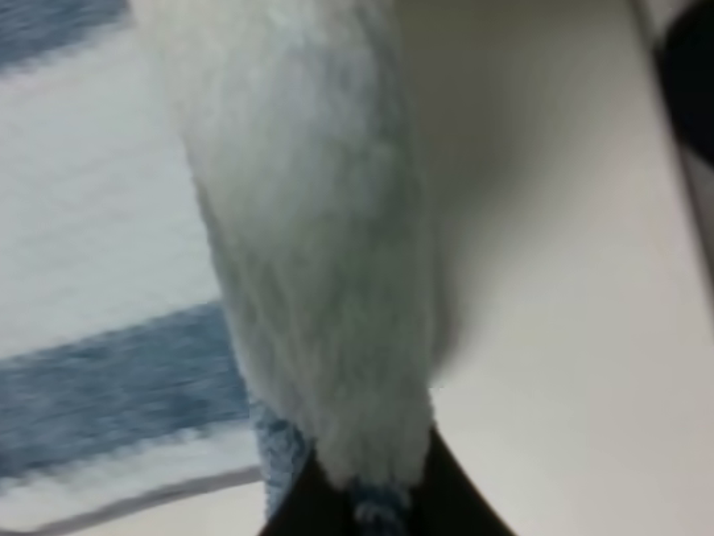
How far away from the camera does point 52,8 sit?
0.24 m

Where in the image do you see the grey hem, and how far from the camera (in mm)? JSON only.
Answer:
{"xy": [83, 520], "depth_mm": 281}

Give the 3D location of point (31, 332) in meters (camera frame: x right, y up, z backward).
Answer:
(-0.109, -0.021, -0.267)

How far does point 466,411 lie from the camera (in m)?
0.26

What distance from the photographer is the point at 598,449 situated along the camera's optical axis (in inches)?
10.28

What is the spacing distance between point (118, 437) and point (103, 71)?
120mm

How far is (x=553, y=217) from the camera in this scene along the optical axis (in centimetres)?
25.2

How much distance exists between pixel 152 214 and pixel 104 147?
25mm

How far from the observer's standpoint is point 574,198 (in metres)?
0.25

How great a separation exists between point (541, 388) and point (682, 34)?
114mm

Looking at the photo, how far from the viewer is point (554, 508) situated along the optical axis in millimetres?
265

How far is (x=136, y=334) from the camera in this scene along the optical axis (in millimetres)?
261

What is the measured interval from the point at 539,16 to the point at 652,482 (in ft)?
0.49

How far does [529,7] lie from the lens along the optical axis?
0.800 ft

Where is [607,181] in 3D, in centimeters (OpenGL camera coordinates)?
(7.6, 2.6, -24.9)
